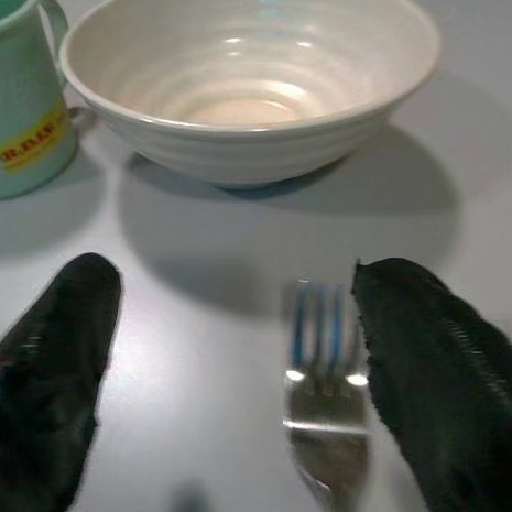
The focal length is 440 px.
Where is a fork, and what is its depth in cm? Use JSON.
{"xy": [326, 407], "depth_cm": 14.5}
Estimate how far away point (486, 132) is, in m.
0.240
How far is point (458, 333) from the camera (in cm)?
6.7
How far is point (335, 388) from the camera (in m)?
0.150
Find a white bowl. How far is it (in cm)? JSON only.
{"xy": [250, 78], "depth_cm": 24.7}
